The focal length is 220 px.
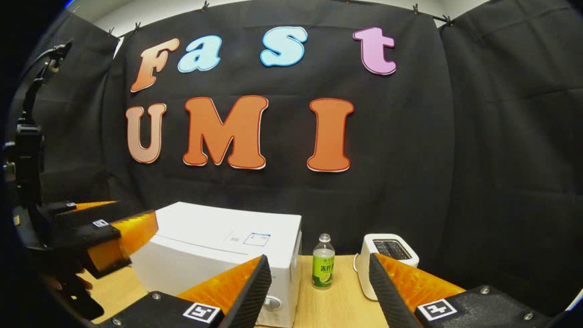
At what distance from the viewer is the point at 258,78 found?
725 millimetres

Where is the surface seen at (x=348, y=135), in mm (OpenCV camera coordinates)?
(195, -114, 716)

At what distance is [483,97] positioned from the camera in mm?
513

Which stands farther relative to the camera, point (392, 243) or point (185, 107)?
point (185, 107)

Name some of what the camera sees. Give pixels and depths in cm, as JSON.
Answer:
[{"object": "green-labelled bottle", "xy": [324, 261], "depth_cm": 49.0}, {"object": "toaster", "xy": [361, 267], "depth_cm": 53.2}, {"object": "oven", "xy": [222, 257], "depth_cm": 32.5}]

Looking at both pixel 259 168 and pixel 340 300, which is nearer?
pixel 340 300

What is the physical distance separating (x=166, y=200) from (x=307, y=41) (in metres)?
0.924

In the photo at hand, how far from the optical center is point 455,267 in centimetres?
56.7

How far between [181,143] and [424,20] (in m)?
1.286

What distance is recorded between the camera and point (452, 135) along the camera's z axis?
26.48 inches

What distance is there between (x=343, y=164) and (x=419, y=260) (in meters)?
0.605

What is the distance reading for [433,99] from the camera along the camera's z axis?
67.6 cm

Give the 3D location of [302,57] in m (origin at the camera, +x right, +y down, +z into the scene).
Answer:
(0.030, -0.454, 0.710)

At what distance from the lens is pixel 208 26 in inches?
28.51

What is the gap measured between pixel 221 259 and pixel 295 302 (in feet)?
0.728

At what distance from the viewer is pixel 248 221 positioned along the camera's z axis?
0.503 meters

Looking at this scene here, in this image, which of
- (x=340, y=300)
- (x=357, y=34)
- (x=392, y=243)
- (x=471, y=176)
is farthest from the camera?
(x=357, y=34)

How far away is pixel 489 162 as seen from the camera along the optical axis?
50.6 centimetres
